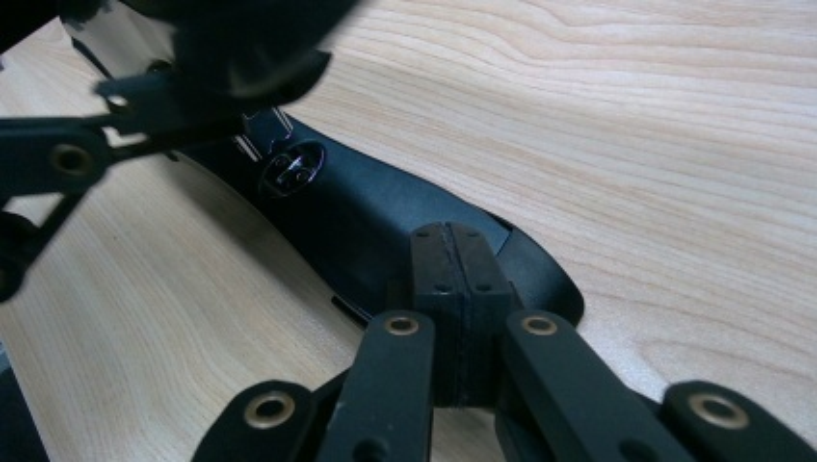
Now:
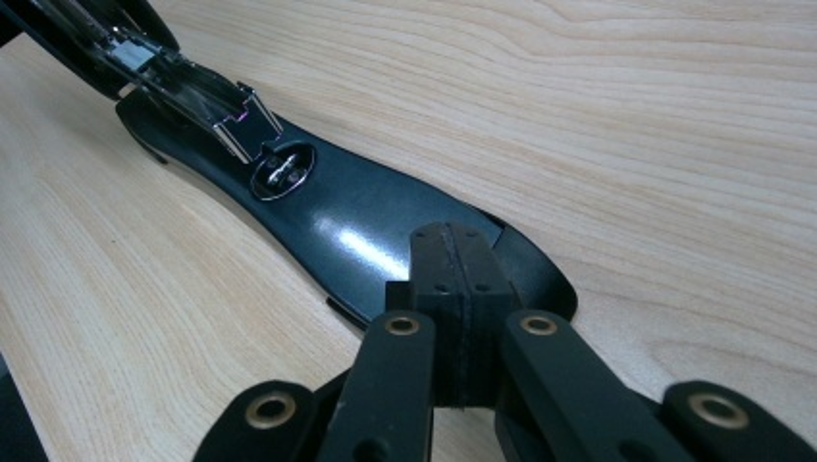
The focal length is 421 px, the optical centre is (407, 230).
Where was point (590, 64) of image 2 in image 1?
[587, 68]
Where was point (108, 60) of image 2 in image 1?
moved
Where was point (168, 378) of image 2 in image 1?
[165, 372]
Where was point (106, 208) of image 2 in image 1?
[109, 205]
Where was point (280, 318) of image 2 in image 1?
[276, 314]
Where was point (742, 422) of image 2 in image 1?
on the gripper
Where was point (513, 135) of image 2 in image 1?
[510, 137]
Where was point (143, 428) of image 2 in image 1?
[139, 420]
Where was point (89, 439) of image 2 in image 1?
[86, 431]
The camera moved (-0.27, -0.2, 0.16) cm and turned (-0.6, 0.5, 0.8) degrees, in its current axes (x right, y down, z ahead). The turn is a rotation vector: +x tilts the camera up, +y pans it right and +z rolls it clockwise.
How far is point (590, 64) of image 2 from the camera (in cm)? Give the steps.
Match in image 1: (587, 68)
Lens distortion: small
Without the rotation = (587, 68) rotated by (0.6, -0.5, -0.8) degrees = (581, 61)
Shift in x = 581 - 590 = -9 px, too small to triangulate
Depth by eye ≈ 16.3 cm
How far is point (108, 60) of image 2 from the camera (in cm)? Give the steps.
Match in image 1: it moved, so can't triangulate
Depth by eye ≈ 18.7 cm
